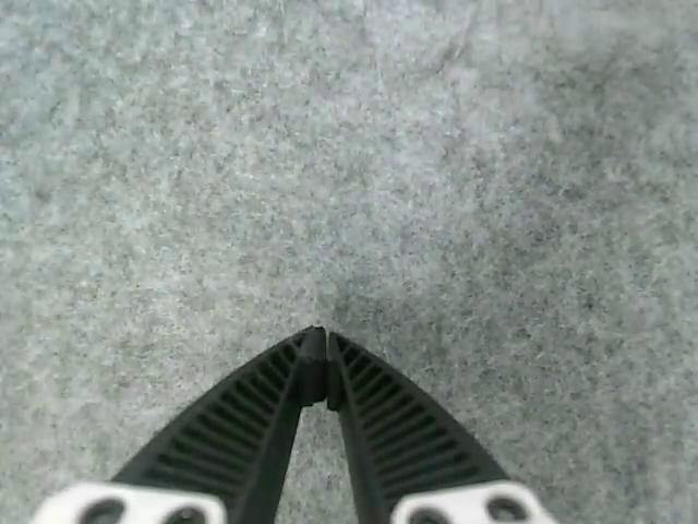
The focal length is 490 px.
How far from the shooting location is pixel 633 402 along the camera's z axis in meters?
0.128

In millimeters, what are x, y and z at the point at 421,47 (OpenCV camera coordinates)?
(22, -60, 140)

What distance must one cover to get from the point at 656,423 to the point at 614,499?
22mm

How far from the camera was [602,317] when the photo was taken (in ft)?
0.429

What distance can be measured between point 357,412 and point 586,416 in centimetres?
7.0

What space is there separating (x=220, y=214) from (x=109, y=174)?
3.5 cm

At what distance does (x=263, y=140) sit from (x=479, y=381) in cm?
8.9

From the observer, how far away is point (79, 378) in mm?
139

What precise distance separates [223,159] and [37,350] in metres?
0.075

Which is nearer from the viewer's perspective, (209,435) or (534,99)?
(209,435)

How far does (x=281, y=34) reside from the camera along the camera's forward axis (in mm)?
143

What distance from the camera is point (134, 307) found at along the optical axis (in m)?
0.139

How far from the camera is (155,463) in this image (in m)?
0.079

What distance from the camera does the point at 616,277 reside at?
13.1 cm

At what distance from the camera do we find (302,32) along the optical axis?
0.143m

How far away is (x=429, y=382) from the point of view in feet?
0.434

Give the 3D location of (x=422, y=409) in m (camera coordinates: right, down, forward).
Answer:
(0.015, 0.029, 0.096)

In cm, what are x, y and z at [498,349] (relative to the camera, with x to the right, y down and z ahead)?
(4.1, 2.4, 13.2)

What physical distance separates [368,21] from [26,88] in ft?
0.338

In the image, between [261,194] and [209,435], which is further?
[261,194]

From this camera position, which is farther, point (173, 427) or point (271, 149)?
point (271, 149)
